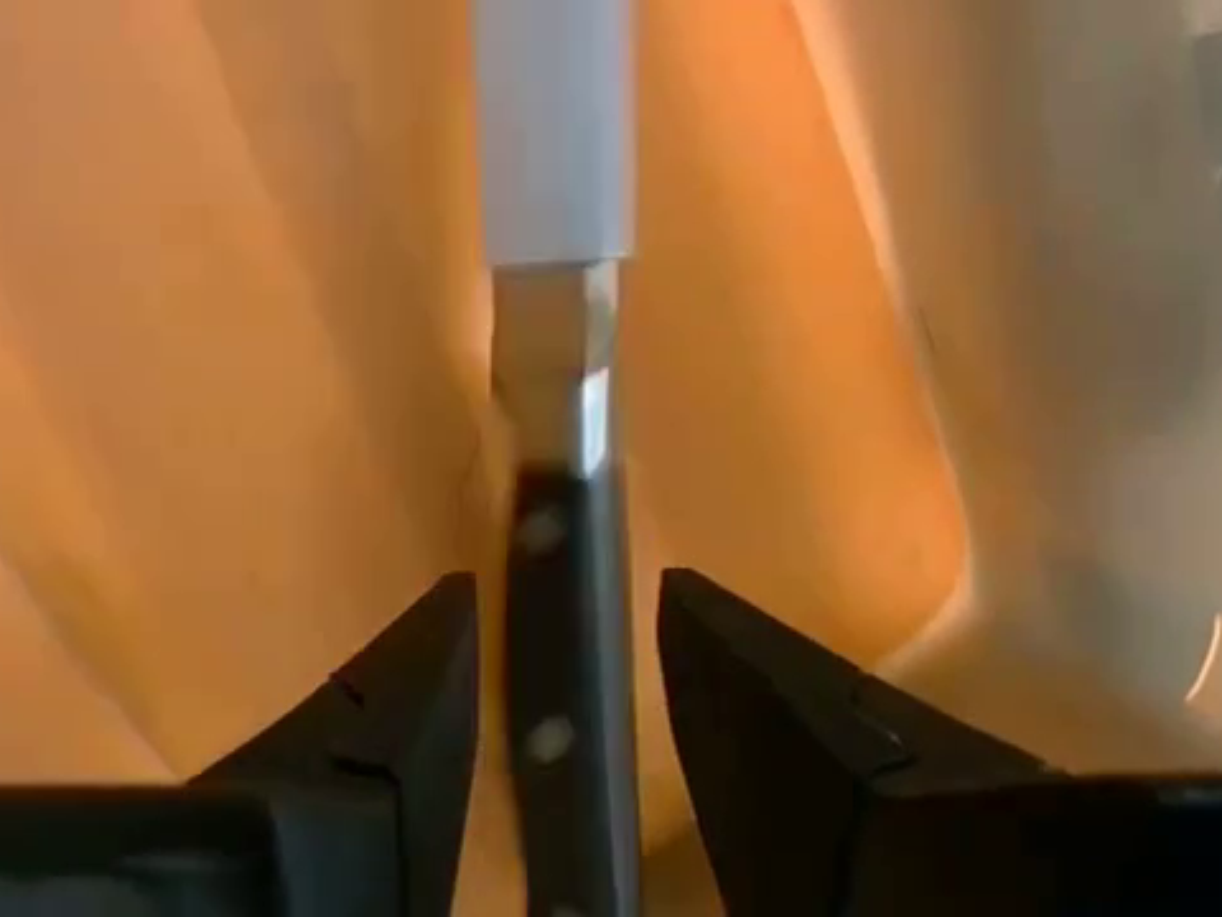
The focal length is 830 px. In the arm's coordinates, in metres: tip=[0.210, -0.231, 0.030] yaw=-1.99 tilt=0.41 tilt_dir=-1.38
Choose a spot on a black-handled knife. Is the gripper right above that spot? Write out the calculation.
Black-handled knife: pixel (558, 612)
Spot straight below the gripper: (556, 584)
Error right in the image ≈ 0.000 m
Error up in the image ≈ -0.004 m
Image right, in the arm's axes = (cos(yaw), sin(yaw)) = (cos(-1.99), sin(-1.99)) = (-0.407, -0.913)
Image up, in the arm's axes = (-sin(yaw), cos(yaw)) = (0.913, -0.407)
Move = error right * image right + error up * image up = 0.000 * (-0.407, -0.913) + (-0.004) * (0.913, -0.407) = (-0.004, 0.002) m
New position = tip + move = (0.210, -0.231) + (-0.004, 0.002) = (0.206, -0.229) m
Length of the move = sqrt((-0.004)^2 + 0.002^2) = 0.004 m
Lined up (within 0.02 m)? 0.004 < 0.02, so yes
